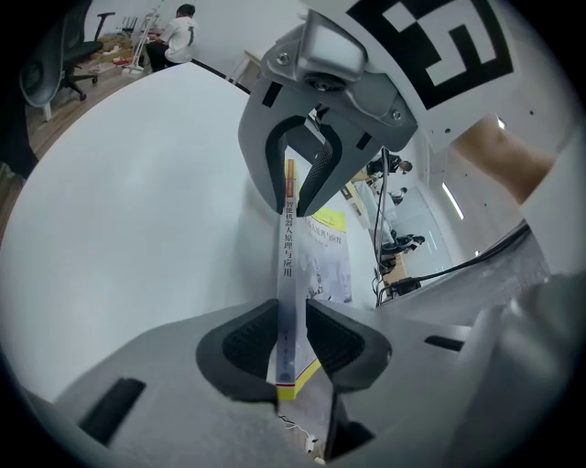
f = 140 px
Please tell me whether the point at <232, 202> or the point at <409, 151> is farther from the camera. The point at <409, 151>.
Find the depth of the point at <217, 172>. 6.0 inches.
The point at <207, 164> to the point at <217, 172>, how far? 0.7 inches.
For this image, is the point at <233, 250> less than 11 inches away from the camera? Yes.
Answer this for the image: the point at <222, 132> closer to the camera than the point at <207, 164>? No.
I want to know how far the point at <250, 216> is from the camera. 6.6 inches.
